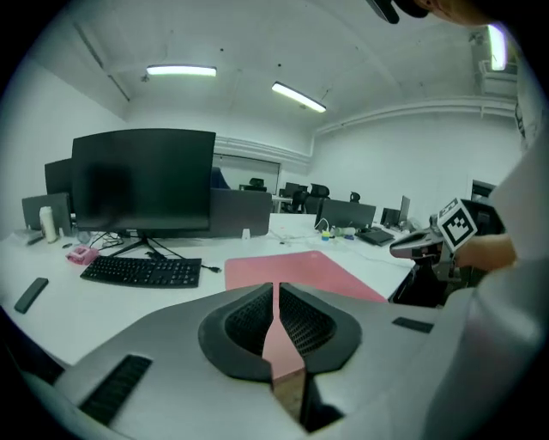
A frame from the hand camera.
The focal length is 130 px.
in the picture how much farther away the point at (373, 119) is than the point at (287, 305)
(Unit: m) Approximately 1.79 meters
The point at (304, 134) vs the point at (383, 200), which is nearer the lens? The point at (383, 200)
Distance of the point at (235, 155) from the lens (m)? Approximately 3.37 meters
